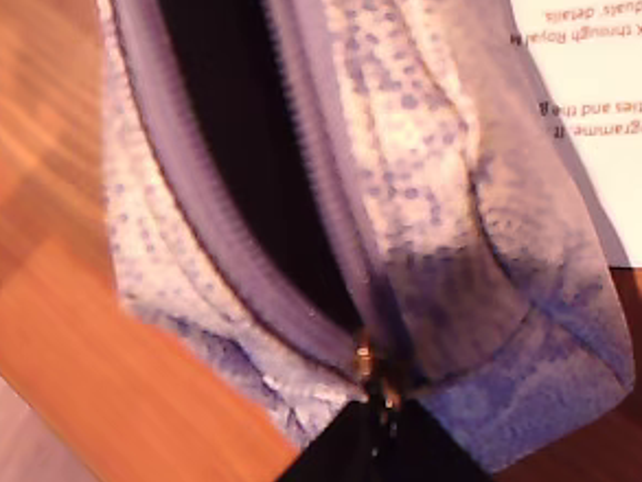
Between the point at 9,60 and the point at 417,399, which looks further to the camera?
the point at 9,60

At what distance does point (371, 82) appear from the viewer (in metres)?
0.120

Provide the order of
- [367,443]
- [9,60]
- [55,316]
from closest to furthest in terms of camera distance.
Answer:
1. [367,443]
2. [55,316]
3. [9,60]

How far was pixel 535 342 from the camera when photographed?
0.139 meters

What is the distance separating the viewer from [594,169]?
194mm

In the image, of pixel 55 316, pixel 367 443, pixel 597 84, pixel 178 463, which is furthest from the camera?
pixel 55 316

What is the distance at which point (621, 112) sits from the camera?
7.61 inches

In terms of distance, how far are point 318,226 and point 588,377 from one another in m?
0.052

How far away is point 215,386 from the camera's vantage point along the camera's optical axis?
23.1cm

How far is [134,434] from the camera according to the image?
24.0 cm

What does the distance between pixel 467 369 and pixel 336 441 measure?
1.03 inches

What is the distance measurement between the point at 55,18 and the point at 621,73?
163 millimetres

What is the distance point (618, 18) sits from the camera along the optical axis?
0.197 meters

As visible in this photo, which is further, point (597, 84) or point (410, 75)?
point (597, 84)

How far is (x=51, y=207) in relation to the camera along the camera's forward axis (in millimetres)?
268

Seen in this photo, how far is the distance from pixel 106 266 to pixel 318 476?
158 mm

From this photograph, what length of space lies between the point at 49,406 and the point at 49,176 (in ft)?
0.202

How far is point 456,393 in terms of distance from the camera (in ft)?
0.442

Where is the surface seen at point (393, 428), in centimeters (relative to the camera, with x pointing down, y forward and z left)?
(2.3, 12.1, -0.9)

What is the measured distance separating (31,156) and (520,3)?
141 mm

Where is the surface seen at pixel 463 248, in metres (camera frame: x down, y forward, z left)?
(0.001, 0.126, -0.018)

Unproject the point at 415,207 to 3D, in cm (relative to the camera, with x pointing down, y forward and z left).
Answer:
(-0.4, 12.2, -1.2)

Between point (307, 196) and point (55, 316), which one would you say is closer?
point (307, 196)
